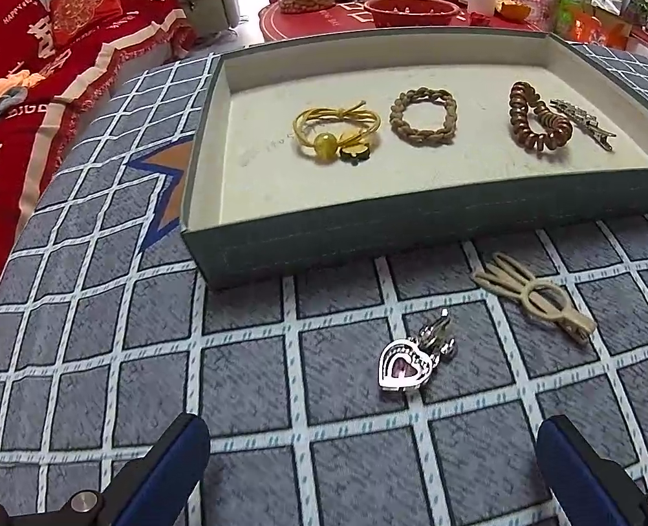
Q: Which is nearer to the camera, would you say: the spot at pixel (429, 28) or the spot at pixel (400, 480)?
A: the spot at pixel (400, 480)
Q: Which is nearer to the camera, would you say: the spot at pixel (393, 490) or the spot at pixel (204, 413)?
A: the spot at pixel (393, 490)
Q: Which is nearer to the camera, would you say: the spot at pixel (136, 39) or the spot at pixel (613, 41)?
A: the spot at pixel (136, 39)
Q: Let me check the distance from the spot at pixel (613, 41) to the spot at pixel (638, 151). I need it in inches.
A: approx. 85.9 inches
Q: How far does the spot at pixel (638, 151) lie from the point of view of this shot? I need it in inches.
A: approx. 8.3 inches
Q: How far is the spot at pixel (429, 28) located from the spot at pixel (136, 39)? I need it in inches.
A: approx. 59.7 inches
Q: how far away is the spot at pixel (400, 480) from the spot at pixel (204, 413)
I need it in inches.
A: approx. 2.9 inches
